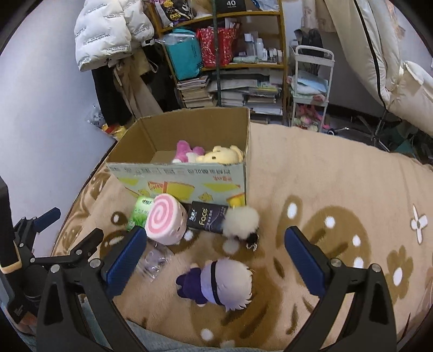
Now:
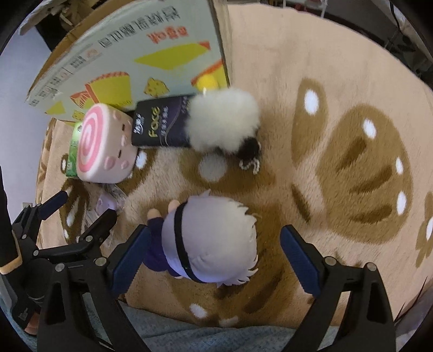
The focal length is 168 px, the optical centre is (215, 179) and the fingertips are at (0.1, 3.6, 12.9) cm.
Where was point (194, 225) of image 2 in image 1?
[221, 269]
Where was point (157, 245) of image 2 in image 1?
[196, 281]
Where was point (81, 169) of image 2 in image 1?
[151, 231]
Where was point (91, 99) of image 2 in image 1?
[162, 189]
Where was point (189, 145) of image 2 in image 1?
[221, 233]
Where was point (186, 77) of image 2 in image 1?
[224, 196]
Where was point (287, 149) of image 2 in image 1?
[273, 238]
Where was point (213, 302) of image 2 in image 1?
[219, 327]
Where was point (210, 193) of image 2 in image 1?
[229, 258]
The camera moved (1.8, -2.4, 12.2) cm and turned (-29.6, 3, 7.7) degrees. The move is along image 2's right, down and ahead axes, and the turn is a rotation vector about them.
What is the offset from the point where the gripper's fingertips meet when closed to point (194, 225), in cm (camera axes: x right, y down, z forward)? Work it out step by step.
In image 1: (221, 269)
Lens distortion: too large to triangulate
Depth by eye ≈ 10.3 cm
Right of the camera = (x - centre x) × depth / focal length = (194 - 215) × 10.3 / 168 = -1.3 cm
Down from the camera = (y - centre y) × depth / focal length = (225 - 179) × 10.3 / 168 = 2.8 cm
Offset = (right, down, depth) - fingertips = (-1.3, 2.8, 10.3) - (0.1, 3.6, 12.9) = (-1.4, -0.8, -2.6) cm
Would the fingertips close on that exact spot? maybe
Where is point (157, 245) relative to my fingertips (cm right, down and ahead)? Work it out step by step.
In image 1: (196, 281)
Lens distortion: too large to triangulate
Depth by eye ≈ 11.6 cm
Right of the camera ≈ -4.5 cm
Down from the camera ≈ 5.0 cm
Offset = (right, down, depth) - fingertips = (-4.5, 5.0, 11.6) - (0.1, 3.6, 12.9) = (-4.6, 1.4, -1.3) cm
Would the fingertips close on that exact spot? maybe
